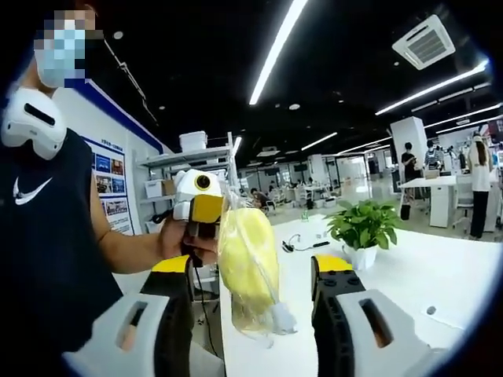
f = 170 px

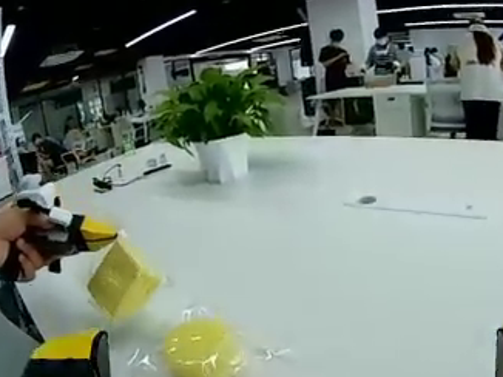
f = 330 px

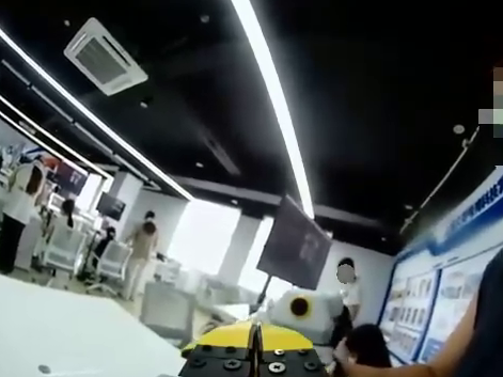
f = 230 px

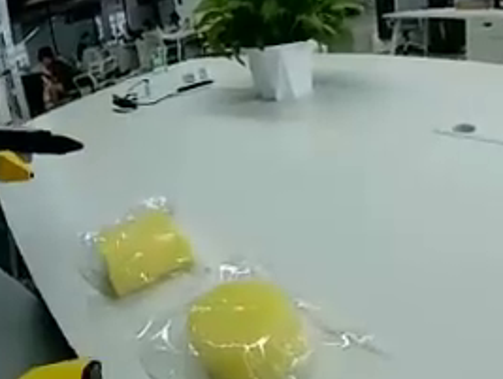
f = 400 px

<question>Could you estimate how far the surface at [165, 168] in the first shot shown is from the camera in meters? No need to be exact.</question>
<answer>3.2 metres</answer>
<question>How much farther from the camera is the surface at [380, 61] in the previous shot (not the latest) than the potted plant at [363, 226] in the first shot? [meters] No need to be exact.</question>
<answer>0.8 metres</answer>
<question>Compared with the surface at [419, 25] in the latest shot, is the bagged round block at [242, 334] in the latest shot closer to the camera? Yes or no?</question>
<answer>yes</answer>
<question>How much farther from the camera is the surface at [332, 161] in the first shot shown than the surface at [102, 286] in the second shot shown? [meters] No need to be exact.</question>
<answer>5.3 metres</answer>
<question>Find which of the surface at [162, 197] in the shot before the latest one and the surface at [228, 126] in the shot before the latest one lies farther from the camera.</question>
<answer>the surface at [162, 197] in the shot before the latest one</answer>
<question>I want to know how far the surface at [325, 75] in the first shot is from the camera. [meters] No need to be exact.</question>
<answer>2.0 metres</answer>
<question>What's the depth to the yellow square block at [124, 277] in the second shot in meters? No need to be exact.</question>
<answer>0.4 metres</answer>
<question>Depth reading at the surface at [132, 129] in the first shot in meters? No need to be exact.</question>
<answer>1.9 metres</answer>
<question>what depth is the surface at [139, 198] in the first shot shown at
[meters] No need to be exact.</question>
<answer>2.0 metres</answer>
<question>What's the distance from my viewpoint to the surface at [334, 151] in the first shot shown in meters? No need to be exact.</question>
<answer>5.4 metres</answer>
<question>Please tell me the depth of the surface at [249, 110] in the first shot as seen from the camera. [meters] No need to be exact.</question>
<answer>3.2 metres</answer>
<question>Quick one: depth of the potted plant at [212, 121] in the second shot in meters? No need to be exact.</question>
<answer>0.8 metres</answer>
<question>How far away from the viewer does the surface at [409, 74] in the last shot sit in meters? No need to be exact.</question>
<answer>0.9 metres</answer>
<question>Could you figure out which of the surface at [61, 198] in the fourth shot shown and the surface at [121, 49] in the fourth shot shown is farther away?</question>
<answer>the surface at [121, 49] in the fourth shot shown</answer>
